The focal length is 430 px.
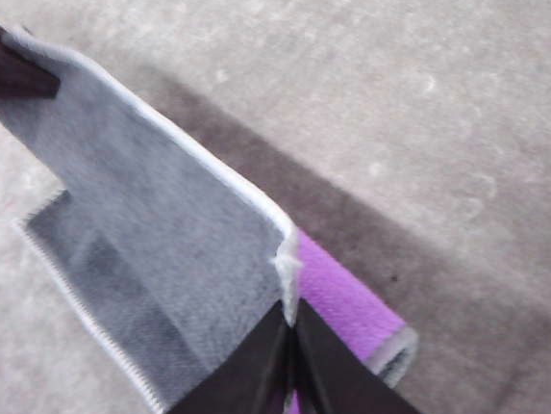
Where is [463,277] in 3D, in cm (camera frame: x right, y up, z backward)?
(7.8, -2.9, -17.7)

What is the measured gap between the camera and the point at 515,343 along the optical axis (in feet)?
0.53

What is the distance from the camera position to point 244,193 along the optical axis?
0.16 meters

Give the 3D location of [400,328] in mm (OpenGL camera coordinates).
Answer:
(38, -37, -131)

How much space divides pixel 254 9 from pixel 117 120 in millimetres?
143

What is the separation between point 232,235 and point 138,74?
0.20m

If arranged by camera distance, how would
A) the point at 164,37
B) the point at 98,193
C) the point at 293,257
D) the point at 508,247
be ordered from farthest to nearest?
the point at 164,37 > the point at 98,193 > the point at 508,247 > the point at 293,257

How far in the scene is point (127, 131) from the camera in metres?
0.20

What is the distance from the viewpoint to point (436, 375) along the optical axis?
16.7 centimetres

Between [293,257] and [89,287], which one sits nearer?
[293,257]

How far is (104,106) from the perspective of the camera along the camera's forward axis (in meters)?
0.21

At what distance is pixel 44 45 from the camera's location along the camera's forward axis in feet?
0.70

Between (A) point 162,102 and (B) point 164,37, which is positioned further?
(B) point 164,37

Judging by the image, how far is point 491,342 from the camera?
0.539 feet

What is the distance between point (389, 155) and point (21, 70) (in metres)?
0.18

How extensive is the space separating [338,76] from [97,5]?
24.0cm

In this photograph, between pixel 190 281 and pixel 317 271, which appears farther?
pixel 190 281

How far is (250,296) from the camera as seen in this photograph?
0.16 metres

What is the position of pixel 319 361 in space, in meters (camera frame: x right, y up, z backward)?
(0.009, -0.031, -0.088)

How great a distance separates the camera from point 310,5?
277 mm

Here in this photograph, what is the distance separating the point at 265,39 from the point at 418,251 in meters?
0.17

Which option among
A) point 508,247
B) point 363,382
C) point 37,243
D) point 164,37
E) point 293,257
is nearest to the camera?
point 363,382

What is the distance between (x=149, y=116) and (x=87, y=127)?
4.6 centimetres
